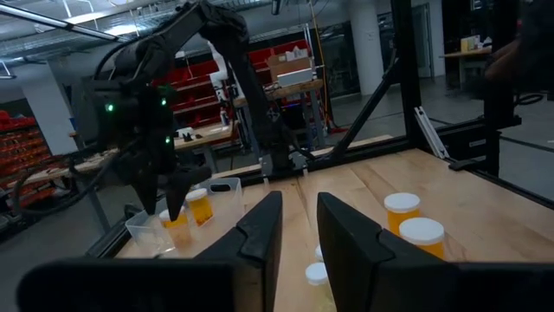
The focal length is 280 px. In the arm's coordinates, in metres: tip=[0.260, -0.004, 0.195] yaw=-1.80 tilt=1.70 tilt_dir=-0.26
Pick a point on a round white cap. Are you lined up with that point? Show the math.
Round white cap: at (316, 272)
Going straight down, the gripper lands: below the image
Error right in the image ≈ -0.001 m
Error up in the image ≈ 0.152 m
Image right, in the arm's axes = (cos(yaw), sin(yaw)) = (cos(-1.80), sin(-1.80)) = (-0.227, -0.974)
Image up, in the arm's axes = (-sin(yaw), cos(yaw)) = (0.974, -0.227)
Move = error right × image right + error up × image up = -0.001 × (-0.227, -0.974) + 0.152 × (0.974, -0.227) = (0.148, -0.034) m
Goal = tip + move = (0.260, -0.004) + (0.148, -0.034) = (0.408, -0.038) m
Length of the move = √(0.148² + (-0.034)²) = 0.152 m
Lined up (within 0.02 m)? 0.152 ≥ 0.02, so no
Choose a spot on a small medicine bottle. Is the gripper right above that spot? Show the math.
Small medicine bottle: at (401, 202)
Going straight down, the gripper lands: below the image
Error right in the image ≈ 0.129 m
Error up in the image ≈ 0.252 m
Image right, in the arm's axes = (cos(yaw), sin(yaw)) = (cos(-1.80), sin(-1.80)) = (-0.227, -0.974)
Image up, in the arm's axes = (-sin(yaw), cos(yaw)) = (0.974, -0.227)
Move = error right × image right + error up × image up = 0.129 × (-0.227, -0.974) + 0.252 × (0.974, -0.227) = (0.216, -0.183) m
Goal = tip + move = (0.260, -0.004) + (0.216, -0.183) = (0.476, -0.187) m
Length of the move = √(0.216² + (-0.183)²) = 0.283 m
Lined up (within 0.02 m)? 0.283 ≥ 0.02, so no
